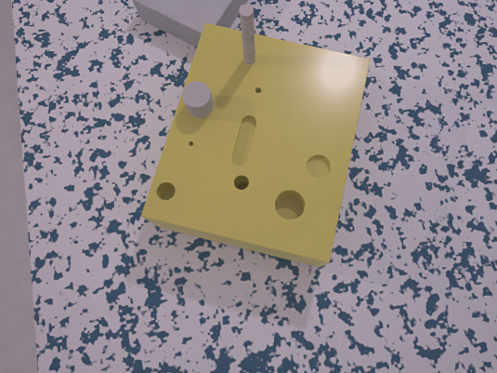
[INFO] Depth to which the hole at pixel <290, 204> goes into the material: 16 millimeters
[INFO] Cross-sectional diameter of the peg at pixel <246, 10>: 11 millimeters
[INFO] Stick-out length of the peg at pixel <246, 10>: 70 millimeters
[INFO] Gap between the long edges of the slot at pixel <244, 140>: 13 millimeters
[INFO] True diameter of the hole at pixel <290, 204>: 25 millimeters
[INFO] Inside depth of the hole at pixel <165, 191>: 15 millimeters
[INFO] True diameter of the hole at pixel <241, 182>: 13 millimeters
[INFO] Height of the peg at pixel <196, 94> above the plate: 22 millimeters
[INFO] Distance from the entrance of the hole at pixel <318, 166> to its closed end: 5 millimeters
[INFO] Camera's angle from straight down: 14 deg
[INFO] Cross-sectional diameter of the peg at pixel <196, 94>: 24 millimeters
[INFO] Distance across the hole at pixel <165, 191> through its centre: 16 millimeters
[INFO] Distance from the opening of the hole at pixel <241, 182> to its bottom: 25 millimeters
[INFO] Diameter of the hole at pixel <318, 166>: 21 millimeters
